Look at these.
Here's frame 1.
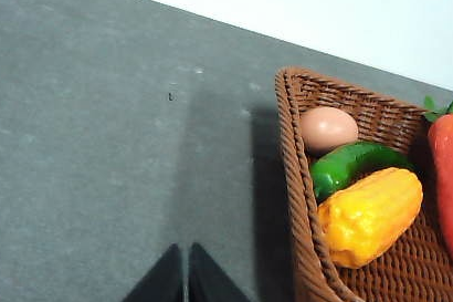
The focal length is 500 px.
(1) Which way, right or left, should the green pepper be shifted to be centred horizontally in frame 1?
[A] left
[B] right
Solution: [A]
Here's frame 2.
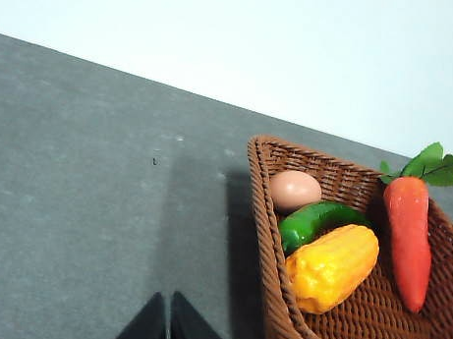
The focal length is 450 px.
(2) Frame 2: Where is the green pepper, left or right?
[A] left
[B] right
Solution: [B]
